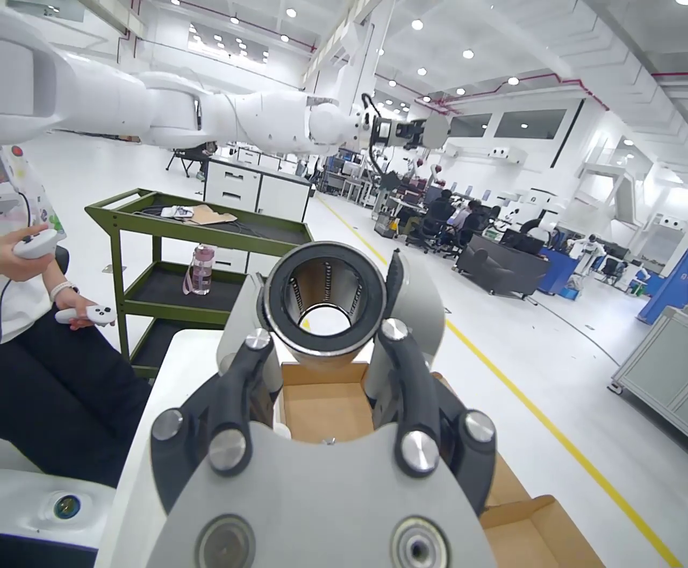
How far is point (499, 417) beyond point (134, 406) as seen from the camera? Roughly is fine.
~0.7 m

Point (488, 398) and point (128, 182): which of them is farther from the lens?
Point (128, 182)

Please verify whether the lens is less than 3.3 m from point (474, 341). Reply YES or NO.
YES

